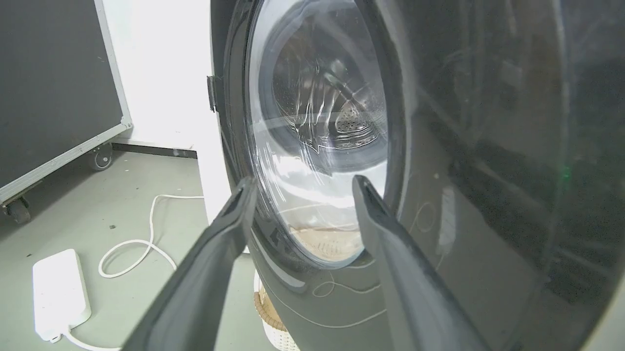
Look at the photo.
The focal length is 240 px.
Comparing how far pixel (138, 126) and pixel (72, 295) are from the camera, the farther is pixel (138, 126).
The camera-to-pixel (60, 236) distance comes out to 28.1 in.
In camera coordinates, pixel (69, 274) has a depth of 22.7 in.
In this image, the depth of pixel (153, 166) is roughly 43.3 in.
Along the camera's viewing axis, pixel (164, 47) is 36.8 in out.
